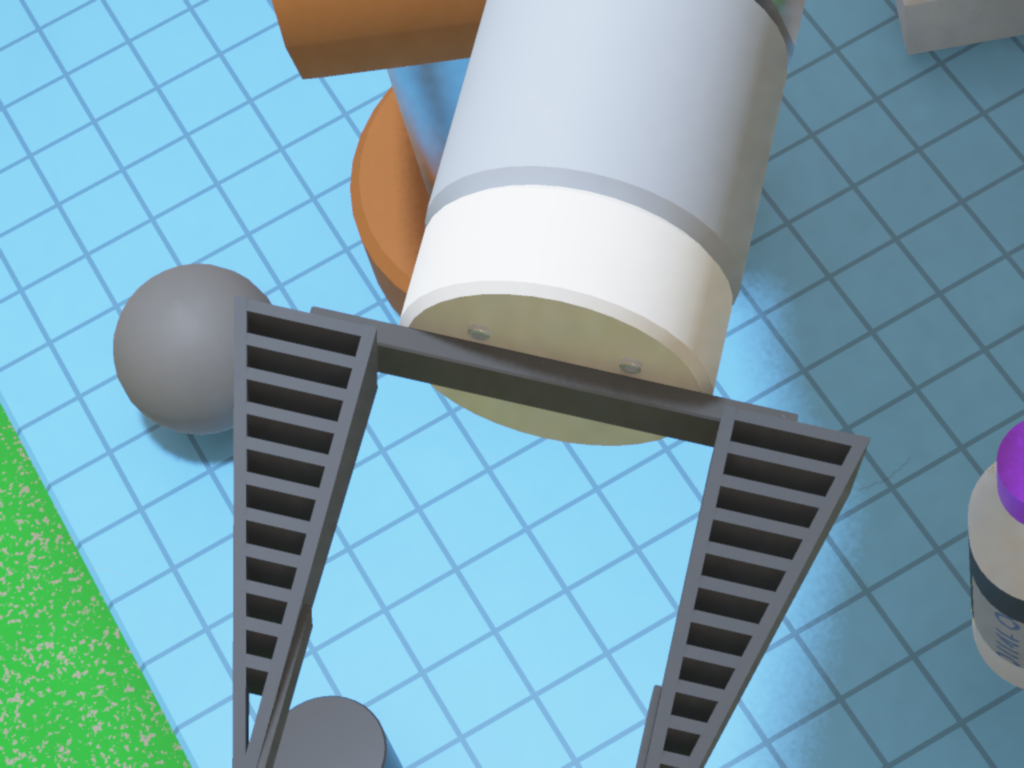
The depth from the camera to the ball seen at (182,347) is 861 millimeters.
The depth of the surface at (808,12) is 955 millimeters.
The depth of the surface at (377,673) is 849 millimeters.
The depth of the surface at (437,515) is 875 millimeters.
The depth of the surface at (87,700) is 1846 millimeters.
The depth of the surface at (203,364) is 862 millimeters.
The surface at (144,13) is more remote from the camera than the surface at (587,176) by 426 millimeters.
